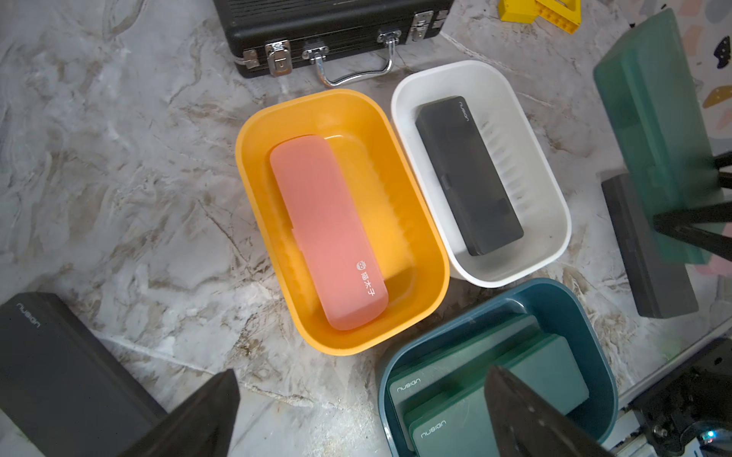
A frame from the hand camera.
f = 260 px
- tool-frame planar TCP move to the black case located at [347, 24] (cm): left: 1.8, then up: 16.3
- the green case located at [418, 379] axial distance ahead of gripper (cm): 11.7
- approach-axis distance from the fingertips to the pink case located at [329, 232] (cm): 19.9
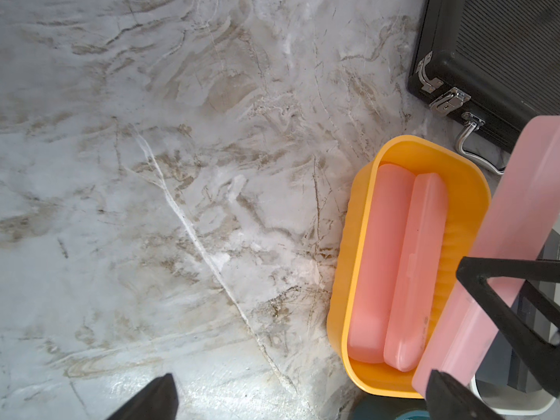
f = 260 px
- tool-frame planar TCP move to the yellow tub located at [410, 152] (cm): right: 11.9, then up: 4.0
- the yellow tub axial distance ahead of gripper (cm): 23.3
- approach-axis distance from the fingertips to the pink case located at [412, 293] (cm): 17.0
